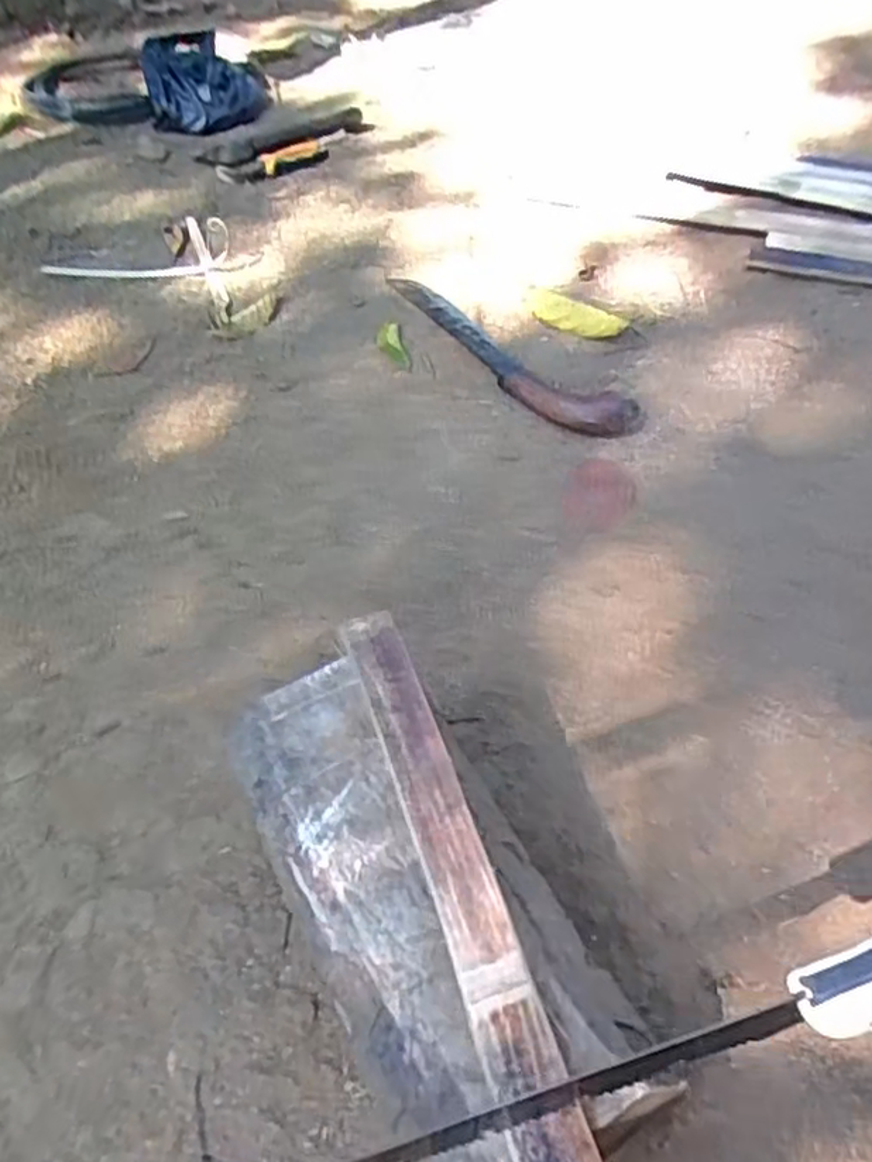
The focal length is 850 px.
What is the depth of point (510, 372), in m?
0.930
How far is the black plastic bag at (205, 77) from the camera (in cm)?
156.7
